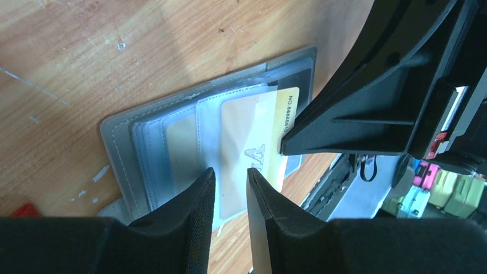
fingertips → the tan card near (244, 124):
2.7 cm
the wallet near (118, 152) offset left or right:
left by 4.7 cm
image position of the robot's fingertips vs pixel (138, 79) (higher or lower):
lower
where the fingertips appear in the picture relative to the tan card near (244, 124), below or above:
below
